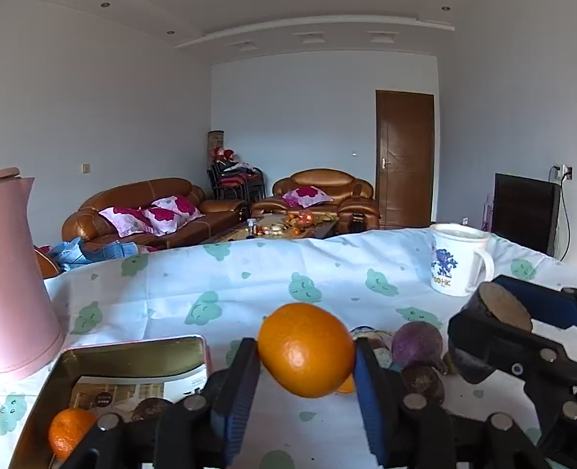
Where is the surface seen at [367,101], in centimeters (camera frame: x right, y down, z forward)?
(111.7, -198.3, 394.0)

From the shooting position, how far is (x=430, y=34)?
113.81 inches

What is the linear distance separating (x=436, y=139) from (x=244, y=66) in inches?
124.50

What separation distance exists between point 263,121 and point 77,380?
4540mm

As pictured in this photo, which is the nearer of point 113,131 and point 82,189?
point 82,189

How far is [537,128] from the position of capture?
1377mm

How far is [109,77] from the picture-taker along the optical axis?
2439 mm

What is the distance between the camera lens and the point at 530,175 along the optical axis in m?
1.541

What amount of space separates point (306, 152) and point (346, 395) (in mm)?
4288

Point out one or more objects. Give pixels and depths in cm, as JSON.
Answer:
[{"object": "purple round fruit", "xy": [418, 342], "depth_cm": 22.7}, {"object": "open tin", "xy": [128, 350], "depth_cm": 22.7}, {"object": "tabletop", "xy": [265, 282], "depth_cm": 42.8}, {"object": "white mug", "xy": [457, 259], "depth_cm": 38.0}]

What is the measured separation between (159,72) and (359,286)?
3982mm

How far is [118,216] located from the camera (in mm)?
2187

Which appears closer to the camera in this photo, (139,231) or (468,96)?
(139,231)

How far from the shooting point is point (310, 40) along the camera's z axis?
356.4 centimetres

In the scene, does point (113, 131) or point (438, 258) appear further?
point (113, 131)

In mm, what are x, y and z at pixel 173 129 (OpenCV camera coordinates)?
(-1550, -1448, 3633)

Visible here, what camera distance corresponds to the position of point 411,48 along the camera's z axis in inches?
135.88

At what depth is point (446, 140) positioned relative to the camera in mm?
3509
